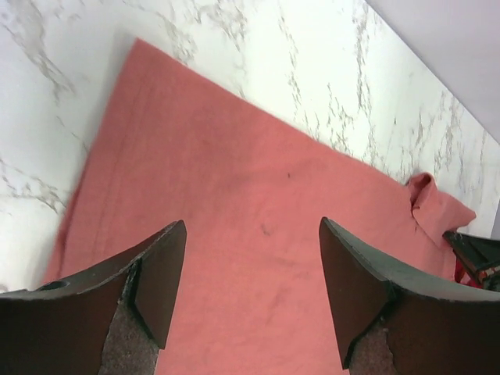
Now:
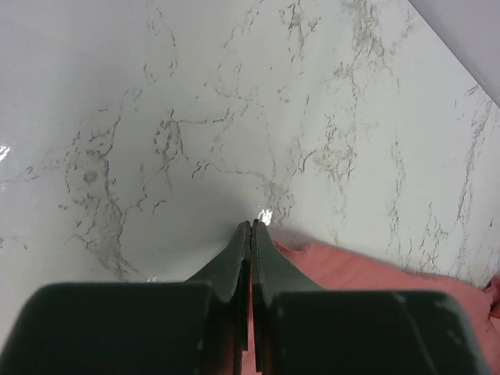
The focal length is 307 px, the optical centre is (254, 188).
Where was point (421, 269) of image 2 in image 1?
[333, 147]
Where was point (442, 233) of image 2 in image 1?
[347, 116]
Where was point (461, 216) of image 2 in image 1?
[362, 105]
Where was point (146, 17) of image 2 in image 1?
out of view
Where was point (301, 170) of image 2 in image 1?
[197, 21]
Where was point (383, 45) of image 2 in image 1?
out of view
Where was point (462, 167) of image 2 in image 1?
[353, 58]
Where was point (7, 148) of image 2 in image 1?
out of view
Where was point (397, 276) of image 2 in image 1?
[307, 143]
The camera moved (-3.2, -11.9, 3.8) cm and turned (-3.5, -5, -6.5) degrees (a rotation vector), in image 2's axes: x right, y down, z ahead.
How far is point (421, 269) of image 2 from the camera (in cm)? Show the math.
Match in image 1: (333, 147)
Lens distortion: small
Without the rotation = (333, 147) rotated by (3.5, 5, 6.5) degrees = (369, 138)
Disparity in y = 138 - 269 = -131 px
Pixels from centre = 138 - 188 = -50 px
Depth = (focal length * move down - pixels from centre * move ahead) / disparity = (307 * (-11.9) - (-50) * 3.8) / (-131) = (-3653.3 - (-190)) / (-131) = -3463.3 / (-131) = 26.4 cm
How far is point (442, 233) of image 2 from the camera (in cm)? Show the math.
Match in image 1: (347, 116)
Lens distortion: small
Without the rotation = (347, 116) rotated by (3.5, 5, 6.5) degrees = (388, 106)
Disparity in y = 106 - 233 = -127 px
Pixels from centre = 106 - 188 = -82 px
Depth = (focal length * move down - pixels from centre * move ahead) / disparity = (307 * (-11.9) - (-82) * 3.8) / (-127) = (-3653.3 - (-311.6)) / (-127) = -3341.7 / (-127) = 26.3 cm
